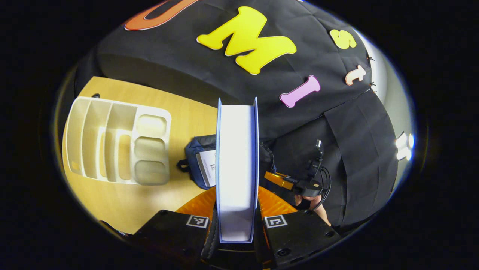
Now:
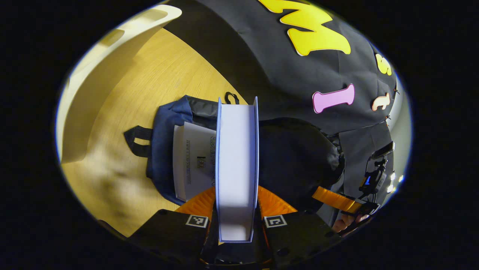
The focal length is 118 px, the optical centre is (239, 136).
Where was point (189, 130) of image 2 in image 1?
[203, 154]
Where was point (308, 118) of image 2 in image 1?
[285, 113]
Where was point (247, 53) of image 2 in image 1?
[217, 90]
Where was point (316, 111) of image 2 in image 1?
[289, 106]
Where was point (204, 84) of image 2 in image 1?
[200, 120]
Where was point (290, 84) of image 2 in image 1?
[257, 97]
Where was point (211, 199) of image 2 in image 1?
on the gripper
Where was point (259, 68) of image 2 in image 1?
[230, 96]
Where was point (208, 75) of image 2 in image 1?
[200, 112]
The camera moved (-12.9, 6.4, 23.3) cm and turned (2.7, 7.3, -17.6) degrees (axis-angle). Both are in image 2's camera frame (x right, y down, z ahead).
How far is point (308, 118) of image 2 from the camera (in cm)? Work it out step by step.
Same point in image 1: (285, 113)
Lens distortion: too large to triangulate
Depth by eye ≈ 64.1 cm
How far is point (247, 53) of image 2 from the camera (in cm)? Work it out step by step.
Same point in image 1: (217, 90)
Lens distortion: too large to triangulate
Depth by eye ≈ 31.8 cm
